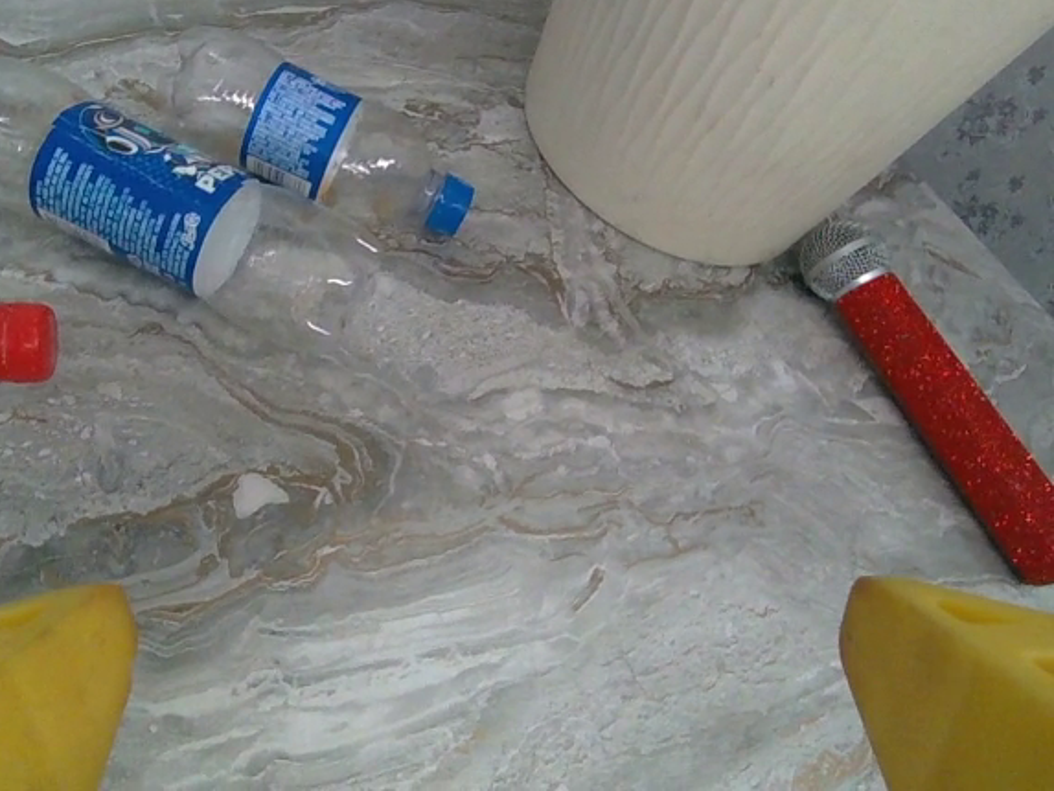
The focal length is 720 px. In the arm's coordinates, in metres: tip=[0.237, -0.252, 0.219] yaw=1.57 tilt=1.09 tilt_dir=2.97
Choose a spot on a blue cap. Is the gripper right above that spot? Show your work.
Blue cap: at (455, 197)
Going straight down, the gripper lands at: (304, 767)
Gap right in the picture: about 0.037 m
Gap up in the picture: about 0.252 m
Picture right, in the arm's axes = (cos(yaw), sin(yaw)) = (cos(1.57), sin(1.57)) = (0.001, 1.000)
Picture up, in the arm's axes = (-sin(yaw), cos(yaw)) = (-1.000, 0.001)
Move = gap right * picture right + gap up * picture up = 0.037 * (0.001, 1.000) + 0.252 * (-1.000, 0.001) = (-0.252, 0.037) m
Target = tip + move = (0.237, -0.252) + (-0.252, 0.037) = (-0.015, -0.215) m
Length of the move = sqrt((-0.252)^2 + 0.037^2) = 0.255 m
Lined up (within 0.02 m)? 0.255 >= 0.02, so no
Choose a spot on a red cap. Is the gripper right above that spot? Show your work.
Red cap: at (21, 344)
Going straight down, the gripper lands at: (304, 767)
Gap right in the picture: about -0.122 m
Gap up in the picture: about 0.123 m
Picture right, in the arm's axes = (cos(yaw), sin(yaw)) = (cos(1.57), sin(1.57)) = (0.001, 1.000)
Picture up, in the arm's axes = (-sin(yaw), cos(yaw)) = (-1.000, 0.001)
Move = gap right * picture right + gap up * picture up = -0.122 * (0.001, 1.000) + 0.123 * (-1.000, 0.001) = (-0.123, -0.122) m
Target = tip + move = (0.237, -0.252) + (-0.123, -0.122) = (0.114, -0.374) m
Length of the move = sqrt((-0.123)^2 + (-0.122)^2) = 0.173 m
Lined up (within 0.02 m)? 0.173 >= 0.02, so no
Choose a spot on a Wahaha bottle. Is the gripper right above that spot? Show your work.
Wahaha bottle: at (251, 109)
Going straight down, the gripper lands at: (304, 767)
Gap right in the picture: about -0.068 m
Gap up in the picture: about 0.265 m
Picture right, in the arm's axes = (cos(yaw), sin(yaw)) = (cos(1.57), sin(1.57)) = (0.001, 1.000)
Picture up, in the arm's axes = (-sin(yaw), cos(yaw)) = (-1.000, 0.001)
Move = gap right * picture right + gap up * picture up = -0.068 * (0.001, 1.000) + 0.265 * (-1.000, 0.001) = (-0.265, -0.068) m
Target = tip + move = (0.237, -0.252) + (-0.265, -0.068) = (-0.028, -0.320) m
Length of the move = sqrt((-0.265)^2 + (-0.068)^2) = 0.274 m
Lined up (within 0.02 m)? 0.274 >= 0.02, so no
